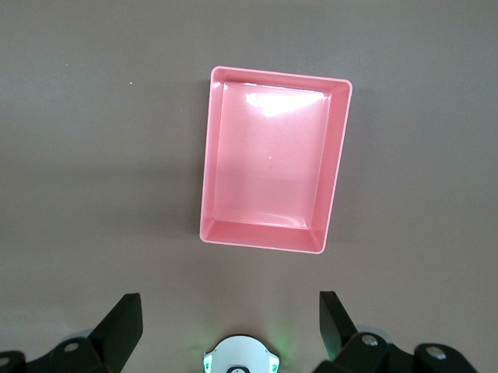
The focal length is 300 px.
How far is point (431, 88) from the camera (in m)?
0.594
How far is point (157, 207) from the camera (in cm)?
66.9
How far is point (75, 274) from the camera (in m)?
0.716
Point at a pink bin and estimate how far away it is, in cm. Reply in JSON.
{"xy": [277, 124], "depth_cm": 62.0}
